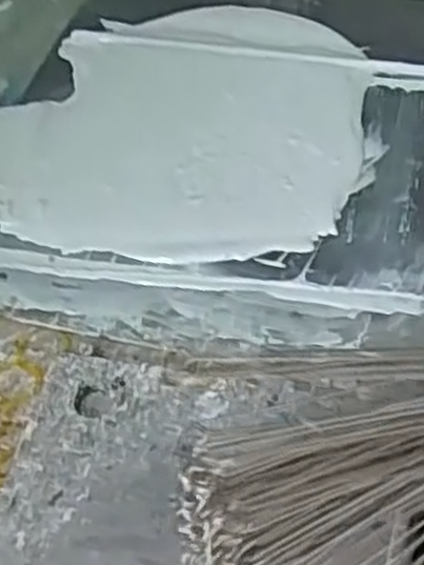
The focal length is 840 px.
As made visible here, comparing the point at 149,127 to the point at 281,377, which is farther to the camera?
the point at 149,127

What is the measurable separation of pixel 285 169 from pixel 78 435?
0.639 ft

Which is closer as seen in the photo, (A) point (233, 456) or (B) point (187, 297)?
(A) point (233, 456)

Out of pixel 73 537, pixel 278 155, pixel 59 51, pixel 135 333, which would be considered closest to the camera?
pixel 73 537

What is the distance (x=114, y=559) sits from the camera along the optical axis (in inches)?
14.72

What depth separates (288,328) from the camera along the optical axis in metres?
0.433

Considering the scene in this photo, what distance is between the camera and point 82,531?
382 mm

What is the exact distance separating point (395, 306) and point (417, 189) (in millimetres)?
81

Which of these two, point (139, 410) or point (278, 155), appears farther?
point (278, 155)

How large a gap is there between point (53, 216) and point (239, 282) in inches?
4.51

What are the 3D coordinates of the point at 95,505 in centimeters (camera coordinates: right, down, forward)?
(-5.4, 10.3, 38.9)

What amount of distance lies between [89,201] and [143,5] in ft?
0.562

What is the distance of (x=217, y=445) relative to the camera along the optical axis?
399 millimetres

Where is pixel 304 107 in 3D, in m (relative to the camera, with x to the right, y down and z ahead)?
(0.057, -0.106, 0.514)

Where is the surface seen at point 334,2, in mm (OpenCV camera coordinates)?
(83, -188, 573)

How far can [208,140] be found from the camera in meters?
0.512

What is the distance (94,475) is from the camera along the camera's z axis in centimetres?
39.7

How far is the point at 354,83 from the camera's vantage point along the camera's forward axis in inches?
20.72

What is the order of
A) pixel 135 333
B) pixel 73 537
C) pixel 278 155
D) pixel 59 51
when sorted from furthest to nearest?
pixel 59 51 > pixel 278 155 > pixel 135 333 > pixel 73 537

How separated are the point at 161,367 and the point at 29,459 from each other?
77mm

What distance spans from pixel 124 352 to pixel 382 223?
0.523ft

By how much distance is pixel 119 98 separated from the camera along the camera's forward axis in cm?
53.8

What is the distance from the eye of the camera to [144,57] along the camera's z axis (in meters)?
0.551
